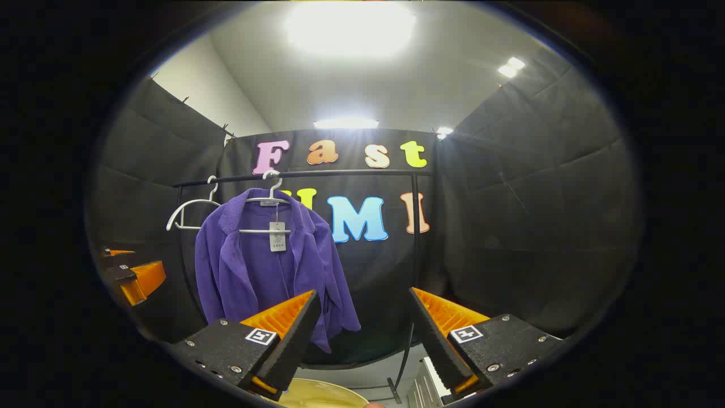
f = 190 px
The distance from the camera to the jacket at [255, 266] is 411 millimeters.
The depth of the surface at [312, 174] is 481 millimeters.
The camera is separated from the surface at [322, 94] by 1998 millimeters.
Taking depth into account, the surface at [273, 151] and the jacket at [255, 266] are 1067 millimeters apart.
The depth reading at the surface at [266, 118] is 2342 millimeters.
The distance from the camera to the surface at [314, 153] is 1201 millimeters.
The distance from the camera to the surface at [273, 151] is 1172 millimeters.
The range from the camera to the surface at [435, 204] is 1158 millimeters.
